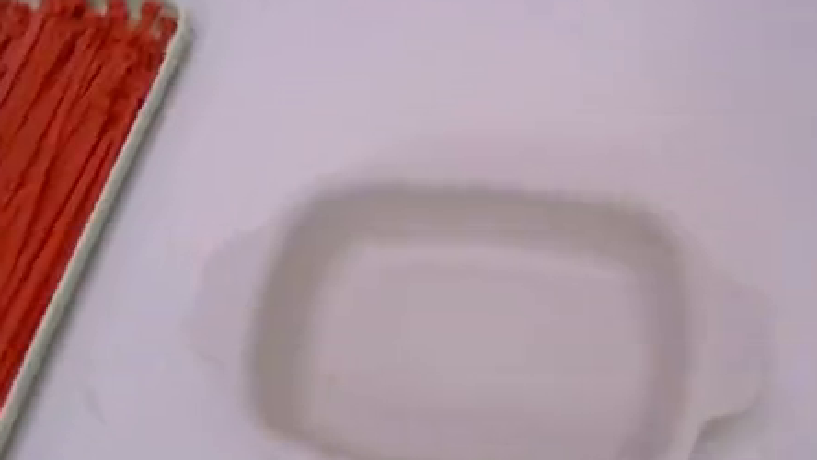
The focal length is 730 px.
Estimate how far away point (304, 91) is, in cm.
41.0
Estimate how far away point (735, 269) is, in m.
0.346
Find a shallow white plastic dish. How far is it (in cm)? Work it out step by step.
Pixel: (484, 348)
Edge pixels: (254, 325), (761, 374)
Size in the image = √((761 − 254)² + (374 − 325)²) = 509 px
Physical size ≈ 21.6 cm
Depth = focal length × physical size / size in the image = 730 × 21.6 / 509 = 31.0 cm
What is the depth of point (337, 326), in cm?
34.4
